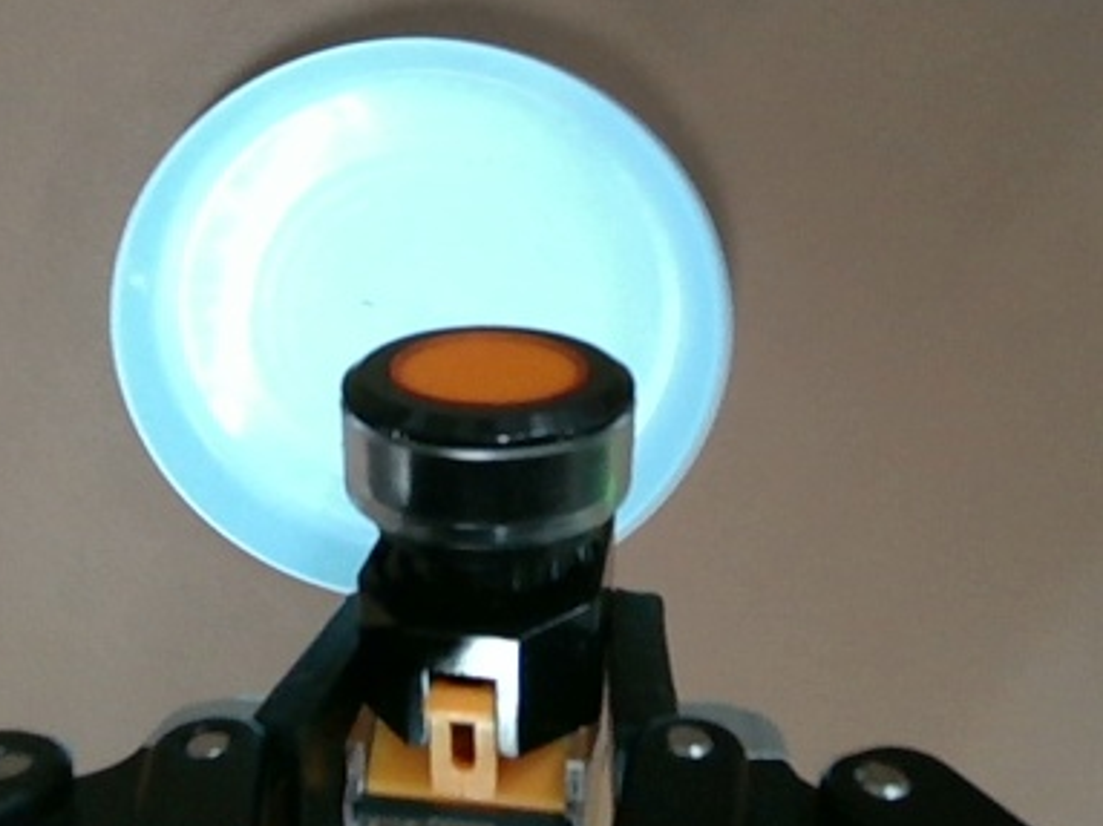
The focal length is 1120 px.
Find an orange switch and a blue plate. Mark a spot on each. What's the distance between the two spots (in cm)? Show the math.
Orange switch: at (488, 493), depth ≈ 12.2 cm
Blue plate: at (298, 248), depth ≈ 33.5 cm
Gap across the image ≈ 7.8 cm
Depth gap = 33.5 - 12.2 = 21.3 cm
Straight-line distance = √(gap across the image² + depth gap²) = √(7.8² + 21.3²) = 22.7 cm
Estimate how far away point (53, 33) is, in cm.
31.6
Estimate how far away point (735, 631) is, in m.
0.404
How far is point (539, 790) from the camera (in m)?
0.130
